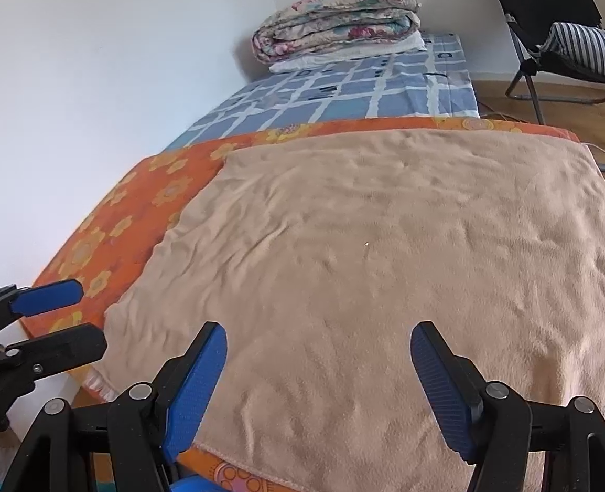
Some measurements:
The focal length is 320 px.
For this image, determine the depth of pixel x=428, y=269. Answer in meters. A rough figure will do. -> 0.30 meters.
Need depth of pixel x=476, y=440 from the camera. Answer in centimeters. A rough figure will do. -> 6 centimeters.
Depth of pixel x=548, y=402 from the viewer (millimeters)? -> 169 millimeters.
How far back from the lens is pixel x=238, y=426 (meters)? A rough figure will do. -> 0.25 meters.
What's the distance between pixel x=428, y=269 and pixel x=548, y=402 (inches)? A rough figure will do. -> 7 inches.
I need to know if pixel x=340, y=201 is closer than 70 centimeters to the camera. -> Yes.
